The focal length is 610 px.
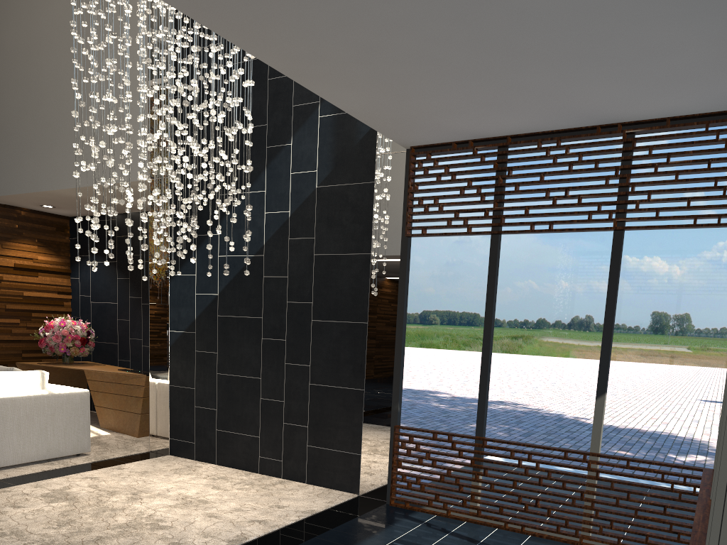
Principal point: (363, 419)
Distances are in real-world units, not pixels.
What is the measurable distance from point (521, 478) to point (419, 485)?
0.79m

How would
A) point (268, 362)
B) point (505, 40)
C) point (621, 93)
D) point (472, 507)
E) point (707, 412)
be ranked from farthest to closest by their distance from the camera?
point (268, 362) > point (472, 507) > point (707, 412) > point (621, 93) > point (505, 40)

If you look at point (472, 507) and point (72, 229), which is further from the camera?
point (72, 229)

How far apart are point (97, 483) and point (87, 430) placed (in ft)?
3.86

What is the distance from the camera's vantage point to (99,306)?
8.73 meters

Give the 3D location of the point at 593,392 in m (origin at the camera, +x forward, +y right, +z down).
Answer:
(4.22, 1.58, -0.19)

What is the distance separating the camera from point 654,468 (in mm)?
4075

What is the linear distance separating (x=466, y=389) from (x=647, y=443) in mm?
1317

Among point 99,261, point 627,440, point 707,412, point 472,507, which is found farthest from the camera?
point 99,261

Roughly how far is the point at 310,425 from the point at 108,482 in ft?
5.90

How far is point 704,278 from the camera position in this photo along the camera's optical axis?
381 cm

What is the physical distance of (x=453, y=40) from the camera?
2.88 meters

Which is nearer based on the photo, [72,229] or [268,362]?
[268,362]

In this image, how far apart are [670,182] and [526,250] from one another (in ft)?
3.18

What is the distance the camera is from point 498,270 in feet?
14.6

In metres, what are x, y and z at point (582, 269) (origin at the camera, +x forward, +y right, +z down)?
(4.17, 1.49, -1.02)

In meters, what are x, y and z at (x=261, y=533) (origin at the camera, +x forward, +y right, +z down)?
(4.21, -0.70, 0.78)

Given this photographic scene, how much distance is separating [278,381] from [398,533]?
1977 mm

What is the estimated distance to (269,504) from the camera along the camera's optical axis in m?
4.87

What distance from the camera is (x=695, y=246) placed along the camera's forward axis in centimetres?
382

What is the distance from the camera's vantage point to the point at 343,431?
17.4ft

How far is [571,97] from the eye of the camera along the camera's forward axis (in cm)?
350
